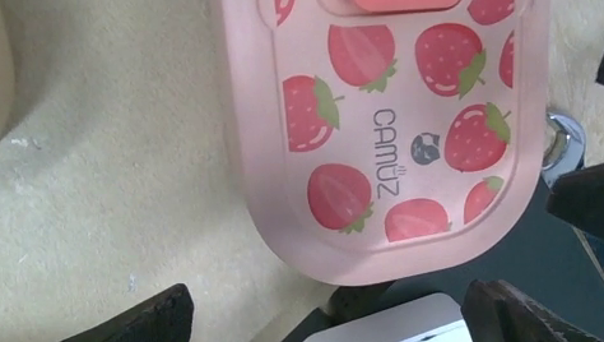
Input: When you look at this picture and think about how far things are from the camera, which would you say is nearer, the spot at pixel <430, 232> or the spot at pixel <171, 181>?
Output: The spot at pixel <430, 232>.
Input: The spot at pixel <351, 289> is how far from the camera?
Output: Approx. 8.9 inches.
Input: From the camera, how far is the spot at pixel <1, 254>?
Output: Approx. 7.7 inches.
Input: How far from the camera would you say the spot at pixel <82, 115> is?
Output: Approx. 7.6 inches.
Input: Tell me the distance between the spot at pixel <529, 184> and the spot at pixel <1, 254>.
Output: Approx. 7.1 inches.
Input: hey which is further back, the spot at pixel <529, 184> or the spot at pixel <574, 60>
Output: The spot at pixel <574, 60>.
